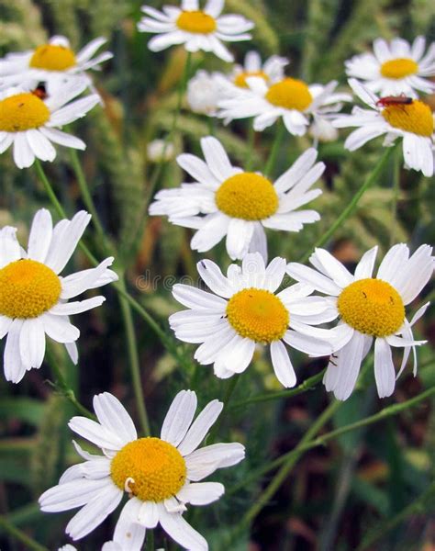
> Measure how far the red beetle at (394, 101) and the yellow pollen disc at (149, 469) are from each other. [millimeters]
Roughly 106 mm.
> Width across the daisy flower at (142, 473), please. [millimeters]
It's about 37 mm across.
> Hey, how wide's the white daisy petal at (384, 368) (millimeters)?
About 4 mm.
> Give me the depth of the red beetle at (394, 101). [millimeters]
Approximately 257 mm.
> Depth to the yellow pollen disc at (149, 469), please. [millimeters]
The yellow pollen disc at (149, 469) sits about 200 mm away.
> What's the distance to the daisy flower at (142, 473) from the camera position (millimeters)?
The camera is 200 mm from the daisy flower at (142, 473).
